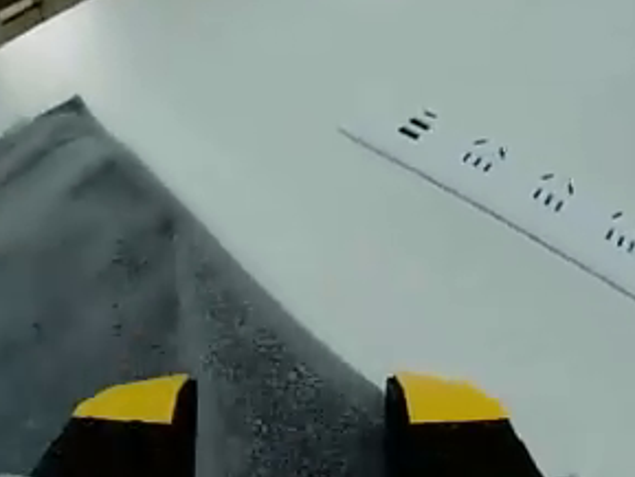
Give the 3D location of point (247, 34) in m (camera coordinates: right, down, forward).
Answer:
(-0.055, -0.164, 0.346)

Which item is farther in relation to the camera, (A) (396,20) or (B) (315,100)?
(A) (396,20)

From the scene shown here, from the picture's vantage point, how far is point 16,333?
0.604 ft

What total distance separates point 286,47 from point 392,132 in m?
0.130

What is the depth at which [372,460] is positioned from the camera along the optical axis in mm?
141

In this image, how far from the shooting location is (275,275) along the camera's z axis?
0.647 feet

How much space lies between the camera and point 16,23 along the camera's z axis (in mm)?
2647

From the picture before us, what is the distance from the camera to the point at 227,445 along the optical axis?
0.488ft

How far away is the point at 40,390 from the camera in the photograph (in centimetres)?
16.5

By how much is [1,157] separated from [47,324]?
0.560ft

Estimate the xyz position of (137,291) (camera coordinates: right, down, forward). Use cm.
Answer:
(-7.9, 2.5, 19.5)

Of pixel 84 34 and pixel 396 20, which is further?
pixel 84 34

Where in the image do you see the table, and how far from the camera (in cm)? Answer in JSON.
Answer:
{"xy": [475, 14], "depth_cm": 32.9}

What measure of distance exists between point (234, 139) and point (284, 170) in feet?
0.142

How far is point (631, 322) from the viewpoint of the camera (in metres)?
0.159

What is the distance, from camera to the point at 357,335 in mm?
176

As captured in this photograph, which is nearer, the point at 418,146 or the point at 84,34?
the point at 418,146

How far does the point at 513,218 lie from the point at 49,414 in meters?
0.216
